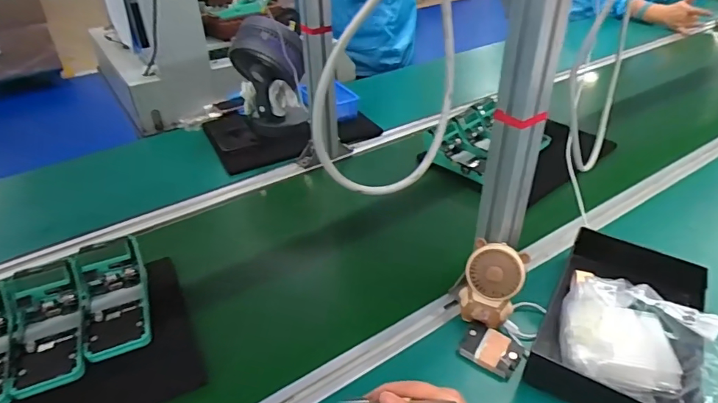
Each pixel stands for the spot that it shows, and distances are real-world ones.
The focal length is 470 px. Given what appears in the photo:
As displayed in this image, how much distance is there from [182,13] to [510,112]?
85.9 cm

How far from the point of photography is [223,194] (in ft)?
2.74

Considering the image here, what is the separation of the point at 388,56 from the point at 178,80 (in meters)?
0.70

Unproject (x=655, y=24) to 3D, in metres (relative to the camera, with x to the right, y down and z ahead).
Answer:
(1.079, -0.645, 1.700)

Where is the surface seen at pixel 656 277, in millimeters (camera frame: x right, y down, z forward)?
(443, 113, 694)

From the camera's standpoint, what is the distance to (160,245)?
2.350 ft

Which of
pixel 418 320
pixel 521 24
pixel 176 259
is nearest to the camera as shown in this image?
pixel 521 24

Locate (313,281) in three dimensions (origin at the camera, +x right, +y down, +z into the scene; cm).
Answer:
(-8.6, 14.9, 87.1)

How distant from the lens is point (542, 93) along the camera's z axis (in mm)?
493

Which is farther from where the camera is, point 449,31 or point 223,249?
point 223,249

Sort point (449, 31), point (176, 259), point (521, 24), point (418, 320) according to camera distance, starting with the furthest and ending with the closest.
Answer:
point (176, 259), point (418, 320), point (521, 24), point (449, 31)

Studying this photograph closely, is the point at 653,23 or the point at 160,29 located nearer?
the point at 160,29

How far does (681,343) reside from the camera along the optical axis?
54.7 centimetres

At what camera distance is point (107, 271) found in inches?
26.31

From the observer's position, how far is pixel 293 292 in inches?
33.94

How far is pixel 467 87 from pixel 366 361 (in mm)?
719

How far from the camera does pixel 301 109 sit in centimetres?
99.9

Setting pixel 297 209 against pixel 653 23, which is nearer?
pixel 297 209

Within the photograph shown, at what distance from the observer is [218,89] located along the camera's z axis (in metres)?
1.22

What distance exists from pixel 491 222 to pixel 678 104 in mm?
1470

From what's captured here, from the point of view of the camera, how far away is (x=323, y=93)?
0.90 meters

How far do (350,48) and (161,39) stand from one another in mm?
606

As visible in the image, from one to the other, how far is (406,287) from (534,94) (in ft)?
1.73
